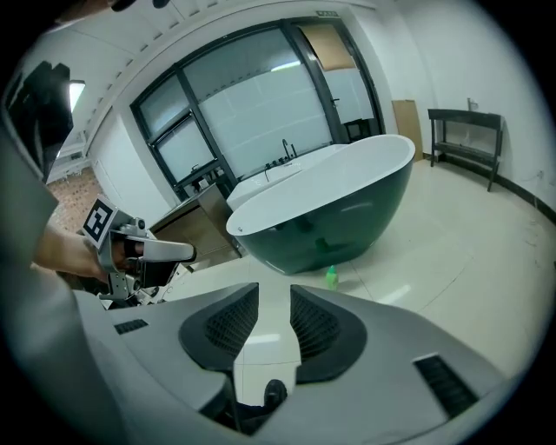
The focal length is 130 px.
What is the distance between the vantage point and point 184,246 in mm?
169

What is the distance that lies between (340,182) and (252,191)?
2.445 ft

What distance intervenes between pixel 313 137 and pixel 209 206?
155.6 cm

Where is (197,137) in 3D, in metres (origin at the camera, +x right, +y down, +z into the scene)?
(-1.035, -1.115, 1.399)

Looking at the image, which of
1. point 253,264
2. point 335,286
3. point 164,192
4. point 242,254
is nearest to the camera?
point 335,286

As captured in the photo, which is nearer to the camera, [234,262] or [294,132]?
[234,262]

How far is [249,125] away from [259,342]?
2.084m

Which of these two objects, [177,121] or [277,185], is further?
[177,121]

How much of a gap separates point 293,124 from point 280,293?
1860 mm

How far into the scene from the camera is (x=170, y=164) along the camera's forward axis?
152.9 cm

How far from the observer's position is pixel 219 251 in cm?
121.3

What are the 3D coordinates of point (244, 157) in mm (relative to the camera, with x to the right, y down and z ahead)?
(-423, -863, 1623)

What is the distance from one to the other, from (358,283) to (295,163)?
139.0 centimetres

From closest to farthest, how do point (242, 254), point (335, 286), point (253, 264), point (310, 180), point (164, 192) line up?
point (335, 286) → point (310, 180) → point (253, 264) → point (242, 254) → point (164, 192)

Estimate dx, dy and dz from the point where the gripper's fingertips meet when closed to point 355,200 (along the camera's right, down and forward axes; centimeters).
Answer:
(32.2, -14.0, 36.3)

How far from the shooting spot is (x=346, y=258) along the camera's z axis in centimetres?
76.2

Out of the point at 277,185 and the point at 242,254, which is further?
the point at 242,254

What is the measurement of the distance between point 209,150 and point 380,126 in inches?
99.35

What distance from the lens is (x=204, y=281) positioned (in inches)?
46.45

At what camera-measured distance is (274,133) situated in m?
1.496

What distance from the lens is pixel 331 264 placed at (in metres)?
0.804

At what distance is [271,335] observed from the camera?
59.7cm

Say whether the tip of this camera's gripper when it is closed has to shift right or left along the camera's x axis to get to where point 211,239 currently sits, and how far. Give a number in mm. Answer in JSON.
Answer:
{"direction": "left", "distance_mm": 587}

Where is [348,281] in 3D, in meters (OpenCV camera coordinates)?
(0.436, 0.354, 0.690)

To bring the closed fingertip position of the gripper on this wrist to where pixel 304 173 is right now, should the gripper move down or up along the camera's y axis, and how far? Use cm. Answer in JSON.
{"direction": "up", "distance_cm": 43.8}

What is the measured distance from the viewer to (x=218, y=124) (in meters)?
1.361

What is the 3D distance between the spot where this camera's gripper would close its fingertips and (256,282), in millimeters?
960
